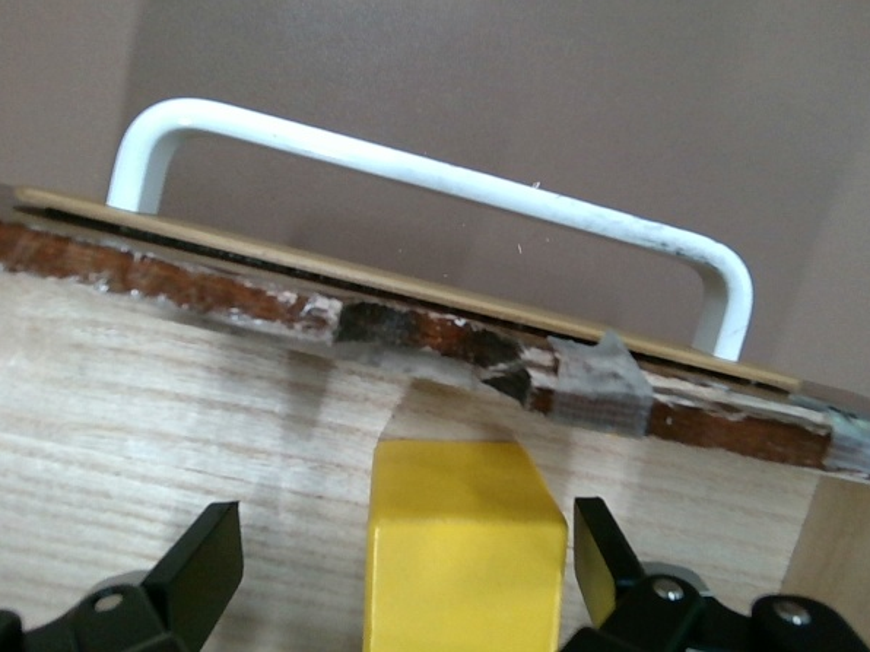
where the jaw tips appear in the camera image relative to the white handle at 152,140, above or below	below
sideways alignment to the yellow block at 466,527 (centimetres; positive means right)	1.5
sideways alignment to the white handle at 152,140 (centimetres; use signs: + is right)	-5.8
